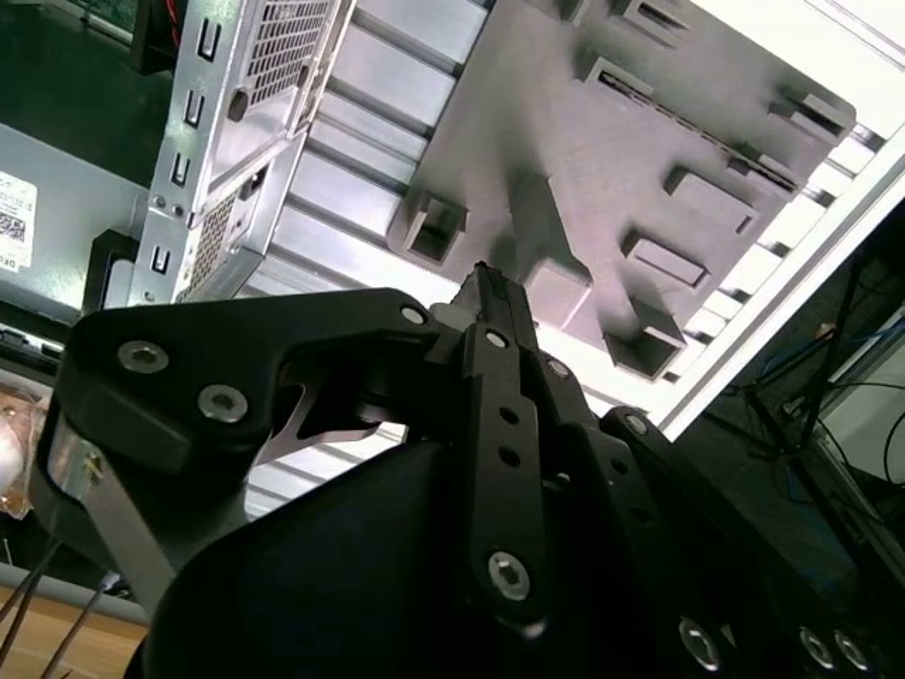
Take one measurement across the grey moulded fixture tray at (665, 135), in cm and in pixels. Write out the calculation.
Physical size ≈ 21.5 cm
Opposite edges: (458, 85), (759, 236)
Apparent size = √((759 − 458)² + (236 − 85)²) = 337 px
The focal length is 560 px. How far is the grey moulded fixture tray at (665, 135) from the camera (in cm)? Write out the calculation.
Distance = focal length × physical size / apparent size = 560 × 21.5 / 337 = 35.7 cm
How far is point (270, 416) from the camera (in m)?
0.076
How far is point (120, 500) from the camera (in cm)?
7.0
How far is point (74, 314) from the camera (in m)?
0.236
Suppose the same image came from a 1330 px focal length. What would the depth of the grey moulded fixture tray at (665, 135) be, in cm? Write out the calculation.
Distance = focal length × physical size / apparent size = 1330 × 21.5 / 337 = 84.9 cm
